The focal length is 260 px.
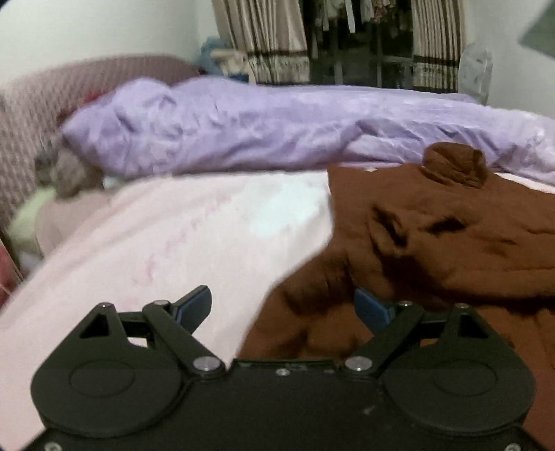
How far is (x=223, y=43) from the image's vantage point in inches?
81.51

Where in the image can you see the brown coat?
(451, 243)

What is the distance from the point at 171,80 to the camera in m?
1.470

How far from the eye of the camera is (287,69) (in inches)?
79.77

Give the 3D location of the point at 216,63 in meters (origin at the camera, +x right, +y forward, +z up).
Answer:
(-0.687, 2.025, 1.534)

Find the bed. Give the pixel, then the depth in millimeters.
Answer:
[173, 243], 293 millimeters

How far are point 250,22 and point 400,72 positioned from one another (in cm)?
186.7

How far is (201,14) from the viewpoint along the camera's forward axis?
6.528 ft

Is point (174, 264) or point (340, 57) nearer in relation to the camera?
point (174, 264)

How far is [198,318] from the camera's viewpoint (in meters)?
0.114

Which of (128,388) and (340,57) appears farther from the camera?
(340,57)

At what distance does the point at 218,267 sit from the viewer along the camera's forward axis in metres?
0.251

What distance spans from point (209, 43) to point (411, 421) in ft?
9.462

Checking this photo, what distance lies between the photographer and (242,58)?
1.991 m

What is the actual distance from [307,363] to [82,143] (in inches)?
29.07

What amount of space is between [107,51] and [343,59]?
260.9 centimetres

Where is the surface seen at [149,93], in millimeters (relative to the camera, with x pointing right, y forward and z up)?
(-466, 683, 440)

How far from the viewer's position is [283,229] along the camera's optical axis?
29.5 centimetres
